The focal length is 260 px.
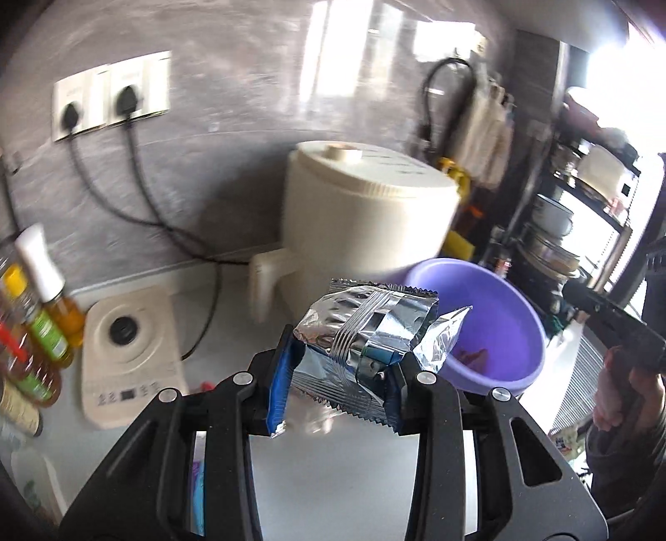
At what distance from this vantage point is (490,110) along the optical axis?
44.5cm

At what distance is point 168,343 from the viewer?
0.290 m

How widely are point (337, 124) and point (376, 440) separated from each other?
0.477m

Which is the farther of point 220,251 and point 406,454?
point 220,251

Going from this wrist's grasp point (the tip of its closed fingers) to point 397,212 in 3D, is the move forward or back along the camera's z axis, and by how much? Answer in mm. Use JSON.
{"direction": "forward", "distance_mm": 105}

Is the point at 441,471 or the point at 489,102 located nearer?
the point at 441,471

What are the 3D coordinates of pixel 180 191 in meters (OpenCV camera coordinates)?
(-0.223, -0.111, 0.316)

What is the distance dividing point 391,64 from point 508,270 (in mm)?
611

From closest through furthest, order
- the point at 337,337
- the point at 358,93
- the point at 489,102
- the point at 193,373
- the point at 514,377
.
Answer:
the point at 337,337
the point at 514,377
the point at 193,373
the point at 358,93
the point at 489,102

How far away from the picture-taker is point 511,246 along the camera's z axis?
63.3 centimetres

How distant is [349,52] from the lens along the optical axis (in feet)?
0.994

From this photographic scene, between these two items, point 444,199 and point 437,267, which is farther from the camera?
point 437,267

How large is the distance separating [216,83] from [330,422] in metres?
0.452

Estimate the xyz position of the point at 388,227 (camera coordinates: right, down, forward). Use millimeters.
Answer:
(55, -39, 244)

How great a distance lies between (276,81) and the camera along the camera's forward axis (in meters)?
0.290

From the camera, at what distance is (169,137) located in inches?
10.28

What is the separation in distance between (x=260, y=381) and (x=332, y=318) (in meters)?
0.039

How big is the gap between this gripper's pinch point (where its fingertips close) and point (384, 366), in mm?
48

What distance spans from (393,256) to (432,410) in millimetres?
218

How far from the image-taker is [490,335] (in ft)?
1.016

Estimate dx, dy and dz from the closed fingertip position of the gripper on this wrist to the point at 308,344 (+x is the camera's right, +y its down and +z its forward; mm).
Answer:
(-10, -3, -30)

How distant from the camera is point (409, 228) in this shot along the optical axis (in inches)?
10.02

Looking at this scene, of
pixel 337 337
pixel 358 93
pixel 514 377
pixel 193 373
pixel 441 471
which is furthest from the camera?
pixel 358 93

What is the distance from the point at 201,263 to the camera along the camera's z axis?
1.306 feet

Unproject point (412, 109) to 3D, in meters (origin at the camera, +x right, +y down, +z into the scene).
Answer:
(0.165, -0.324, 0.436)

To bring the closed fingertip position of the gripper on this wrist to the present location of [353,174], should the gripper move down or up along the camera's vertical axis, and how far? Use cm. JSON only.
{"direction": "up", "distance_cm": 12.1}
